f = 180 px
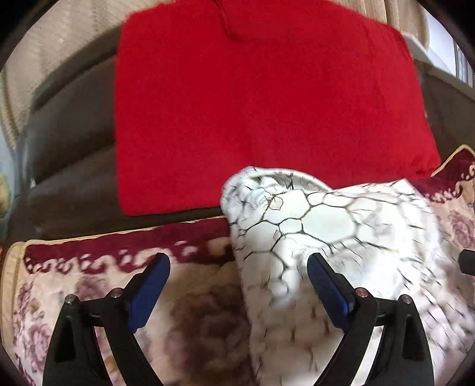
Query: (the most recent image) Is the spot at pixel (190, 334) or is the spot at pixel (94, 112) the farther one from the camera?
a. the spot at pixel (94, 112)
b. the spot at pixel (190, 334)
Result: a.
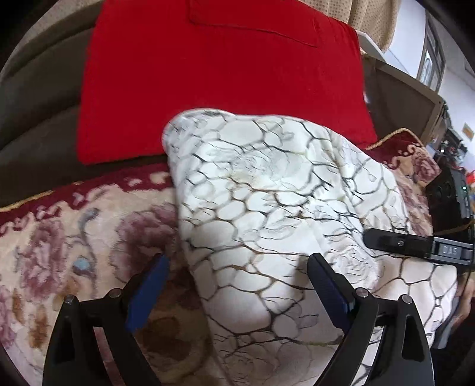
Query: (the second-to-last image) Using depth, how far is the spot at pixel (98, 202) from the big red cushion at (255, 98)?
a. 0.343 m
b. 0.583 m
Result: a.
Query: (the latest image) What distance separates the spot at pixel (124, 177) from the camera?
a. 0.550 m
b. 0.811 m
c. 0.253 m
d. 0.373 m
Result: c.
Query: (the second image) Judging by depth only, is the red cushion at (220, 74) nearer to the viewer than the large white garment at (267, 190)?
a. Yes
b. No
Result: b.
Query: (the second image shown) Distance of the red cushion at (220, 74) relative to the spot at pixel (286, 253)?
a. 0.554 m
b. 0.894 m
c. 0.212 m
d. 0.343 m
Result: d.
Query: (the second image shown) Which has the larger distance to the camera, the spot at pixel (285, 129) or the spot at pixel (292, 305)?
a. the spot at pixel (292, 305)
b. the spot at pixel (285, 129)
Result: b.
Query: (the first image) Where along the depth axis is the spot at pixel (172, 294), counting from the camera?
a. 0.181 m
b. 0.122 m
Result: a.
